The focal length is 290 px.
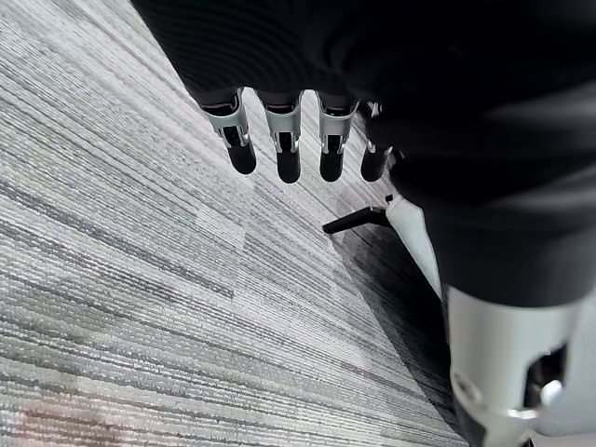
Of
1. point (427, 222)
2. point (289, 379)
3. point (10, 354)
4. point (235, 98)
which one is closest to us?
point (427, 222)

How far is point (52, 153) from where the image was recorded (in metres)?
0.31

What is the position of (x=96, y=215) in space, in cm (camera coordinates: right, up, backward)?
(-22.4, 2.7, -31.5)

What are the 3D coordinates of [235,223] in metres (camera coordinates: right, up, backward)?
(-0.117, 0.027, -0.491)

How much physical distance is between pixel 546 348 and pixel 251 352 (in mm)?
374

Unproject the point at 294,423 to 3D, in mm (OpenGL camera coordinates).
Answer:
(-13, -248, -397)

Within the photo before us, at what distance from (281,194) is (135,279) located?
405mm

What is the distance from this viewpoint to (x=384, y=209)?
0.75 m

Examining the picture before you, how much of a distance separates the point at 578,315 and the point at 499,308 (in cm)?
1.7

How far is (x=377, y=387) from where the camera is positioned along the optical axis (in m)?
0.60

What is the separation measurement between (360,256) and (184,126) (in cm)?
57.6

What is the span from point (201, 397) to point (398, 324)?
2.178 feet

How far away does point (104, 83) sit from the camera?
408 millimetres

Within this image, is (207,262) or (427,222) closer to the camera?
(427,222)

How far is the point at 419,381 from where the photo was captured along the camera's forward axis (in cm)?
78.4

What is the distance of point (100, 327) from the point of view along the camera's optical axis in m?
0.27

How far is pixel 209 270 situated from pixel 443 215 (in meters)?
0.38

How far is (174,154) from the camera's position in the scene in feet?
1.49

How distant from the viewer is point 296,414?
40.4 cm

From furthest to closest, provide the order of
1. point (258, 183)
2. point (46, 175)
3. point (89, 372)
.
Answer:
point (258, 183), point (46, 175), point (89, 372)

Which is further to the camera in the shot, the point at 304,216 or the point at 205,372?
the point at 304,216

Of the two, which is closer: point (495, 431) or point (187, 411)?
point (495, 431)

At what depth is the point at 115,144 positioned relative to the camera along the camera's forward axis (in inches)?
14.83
